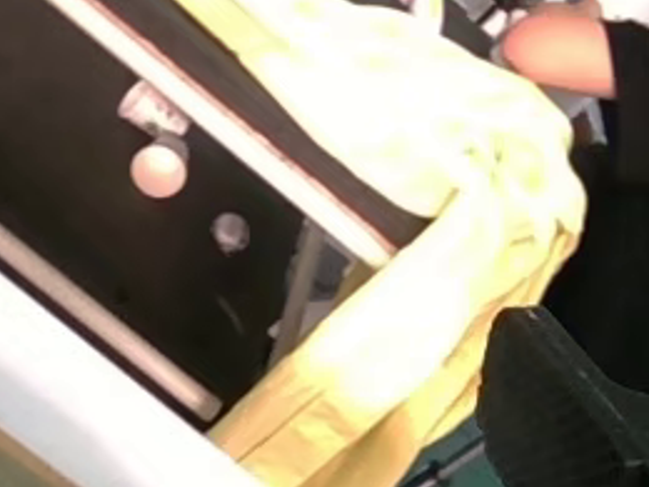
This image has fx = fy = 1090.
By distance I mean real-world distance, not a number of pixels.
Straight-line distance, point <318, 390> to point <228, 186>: 65 cm.
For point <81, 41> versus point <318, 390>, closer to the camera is point <318, 390>.
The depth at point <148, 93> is 156 cm.
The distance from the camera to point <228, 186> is 162 cm.
